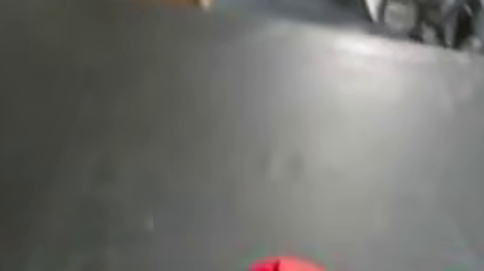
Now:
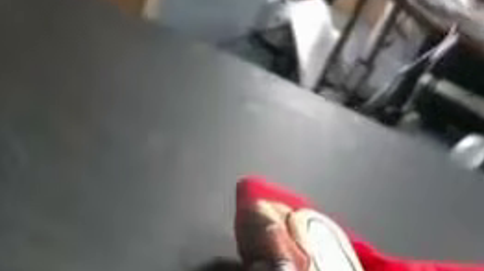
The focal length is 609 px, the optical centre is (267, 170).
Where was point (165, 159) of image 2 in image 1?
[291, 180]
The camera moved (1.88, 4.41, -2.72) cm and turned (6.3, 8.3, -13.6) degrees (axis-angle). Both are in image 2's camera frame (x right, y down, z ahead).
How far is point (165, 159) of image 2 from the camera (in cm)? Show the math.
Same point in image 1: (291, 180)
Lens distortion: small
Corrected for the turn = (291, 180) rotated by (-6.3, -8.3, 13.6) degrees = (192, 242)
Shift in y = 242 - 159 = 83 px
Pixels from centre = 242 - 170 = 72 px
Depth = (focal length * move down - pixels from centre * move ahead) / shift = (609 * 4.41 - 72 * (-2.72)) / 83 = (2685.69 - (-195.84)) / 83 = 2881.53 / 83 = 34.7 cm
